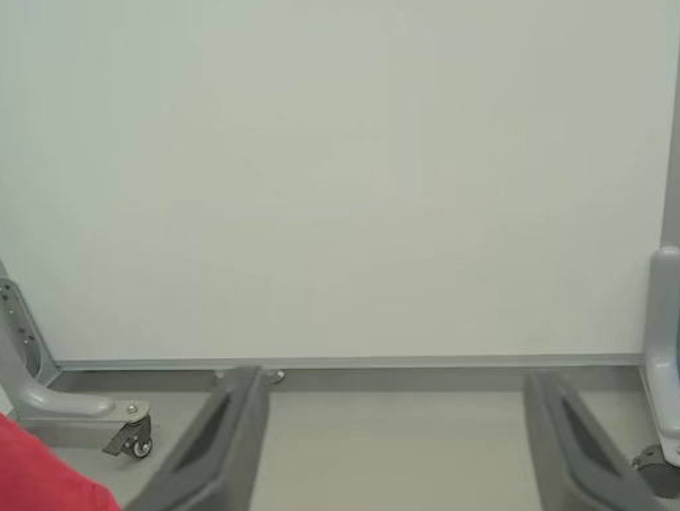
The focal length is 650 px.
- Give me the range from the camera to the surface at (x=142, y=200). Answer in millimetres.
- approx. 913 mm
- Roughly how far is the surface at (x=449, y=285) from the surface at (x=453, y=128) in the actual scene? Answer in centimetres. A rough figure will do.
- approx. 21 cm
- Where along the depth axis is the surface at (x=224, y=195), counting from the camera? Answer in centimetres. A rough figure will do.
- approx. 88 cm
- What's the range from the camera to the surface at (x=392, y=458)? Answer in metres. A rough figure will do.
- approx. 0.85 m
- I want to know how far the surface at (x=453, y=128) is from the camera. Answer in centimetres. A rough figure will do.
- approx. 78 cm
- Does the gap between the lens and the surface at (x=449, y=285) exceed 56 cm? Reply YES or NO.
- YES
